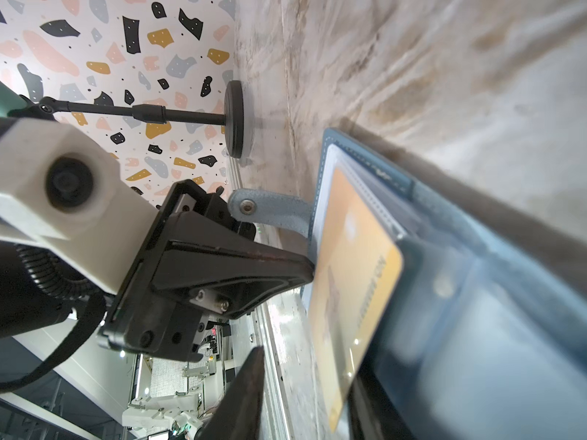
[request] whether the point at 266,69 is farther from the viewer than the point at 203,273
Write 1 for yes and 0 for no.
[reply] 1
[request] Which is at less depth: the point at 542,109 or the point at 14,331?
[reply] The point at 542,109
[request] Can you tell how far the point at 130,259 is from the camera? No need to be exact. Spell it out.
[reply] Fifteen centimetres
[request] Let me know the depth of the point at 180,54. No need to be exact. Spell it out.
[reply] Forty-eight centimetres
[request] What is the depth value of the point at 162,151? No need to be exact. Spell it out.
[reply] Sixty centimetres
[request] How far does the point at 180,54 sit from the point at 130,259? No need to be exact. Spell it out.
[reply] Forty-eight centimetres
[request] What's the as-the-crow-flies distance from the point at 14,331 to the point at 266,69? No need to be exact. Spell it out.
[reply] Twenty-five centimetres
